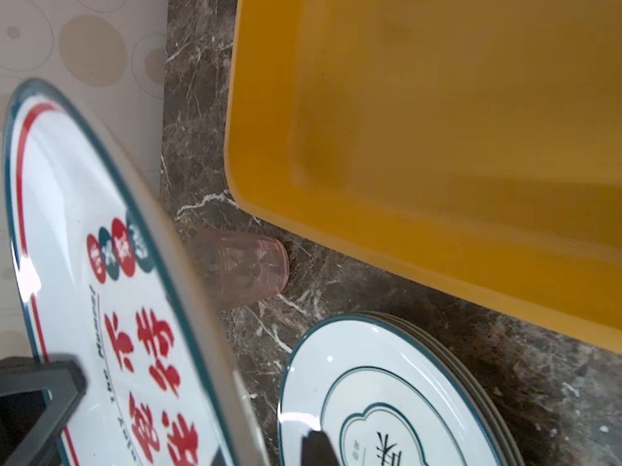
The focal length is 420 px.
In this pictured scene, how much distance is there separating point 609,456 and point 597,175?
128 millimetres

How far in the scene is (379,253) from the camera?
23.3cm

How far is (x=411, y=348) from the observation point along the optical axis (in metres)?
0.264

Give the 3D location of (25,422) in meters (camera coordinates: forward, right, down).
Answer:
(0.218, -0.154, 0.095)

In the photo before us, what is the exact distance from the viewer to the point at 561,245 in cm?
22.6

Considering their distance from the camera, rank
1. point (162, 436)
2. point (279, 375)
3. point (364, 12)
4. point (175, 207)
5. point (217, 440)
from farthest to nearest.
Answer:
point (175, 207)
point (279, 375)
point (364, 12)
point (162, 436)
point (217, 440)

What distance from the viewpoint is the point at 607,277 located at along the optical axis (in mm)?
200

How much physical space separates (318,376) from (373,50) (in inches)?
9.57

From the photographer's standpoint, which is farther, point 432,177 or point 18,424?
point 432,177

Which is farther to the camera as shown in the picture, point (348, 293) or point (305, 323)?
point (305, 323)

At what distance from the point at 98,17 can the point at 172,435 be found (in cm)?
70.9

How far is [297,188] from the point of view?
36.4cm

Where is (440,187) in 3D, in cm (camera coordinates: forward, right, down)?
(28.0, 8.2, -2.9)

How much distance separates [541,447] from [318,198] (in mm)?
207

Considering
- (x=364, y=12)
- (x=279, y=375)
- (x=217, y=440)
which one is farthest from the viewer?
(x=279, y=375)

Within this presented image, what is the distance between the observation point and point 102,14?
64.8 centimetres

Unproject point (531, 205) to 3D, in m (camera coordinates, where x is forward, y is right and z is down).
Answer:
(0.240, 0.119, -0.015)

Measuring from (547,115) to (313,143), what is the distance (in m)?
0.187

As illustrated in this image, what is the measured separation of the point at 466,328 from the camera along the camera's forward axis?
0.910 feet

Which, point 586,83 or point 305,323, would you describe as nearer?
point 586,83

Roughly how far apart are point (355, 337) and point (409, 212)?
9.1 cm

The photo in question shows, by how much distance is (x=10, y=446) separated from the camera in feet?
0.685

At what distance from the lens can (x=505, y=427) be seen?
23.5cm
